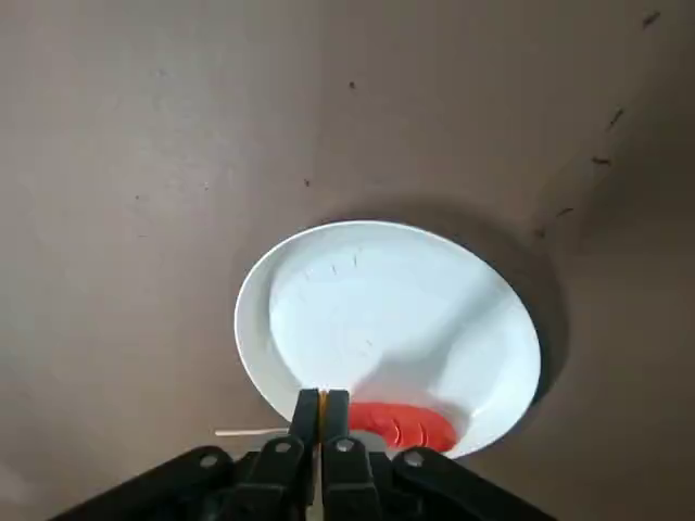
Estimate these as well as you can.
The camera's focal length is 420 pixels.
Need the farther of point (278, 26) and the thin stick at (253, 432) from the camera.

the thin stick at (253, 432)

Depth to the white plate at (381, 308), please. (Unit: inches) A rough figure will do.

approx. 10 inches

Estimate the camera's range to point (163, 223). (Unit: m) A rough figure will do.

approx. 0.27 meters

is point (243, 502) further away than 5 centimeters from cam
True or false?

true

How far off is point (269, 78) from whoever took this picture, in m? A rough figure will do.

approx. 0.21 meters

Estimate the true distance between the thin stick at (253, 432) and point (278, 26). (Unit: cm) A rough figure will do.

approx. 30 centimeters

